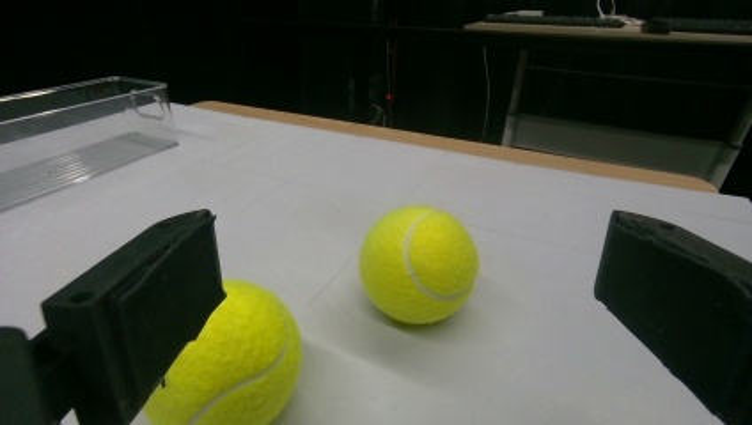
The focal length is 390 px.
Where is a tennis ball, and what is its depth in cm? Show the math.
Position in the image: (419, 254)
Endpoints: (360, 264), (477, 264)
Size in pixels = 477 - 360 = 117 px
Real size ≈ 6.2 cm
Depth = focal length · real size / size in pixels = 390 · 6.2 / 117 = 20.7 cm
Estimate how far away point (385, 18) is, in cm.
169.4
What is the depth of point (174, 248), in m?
0.071
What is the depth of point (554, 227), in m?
0.312
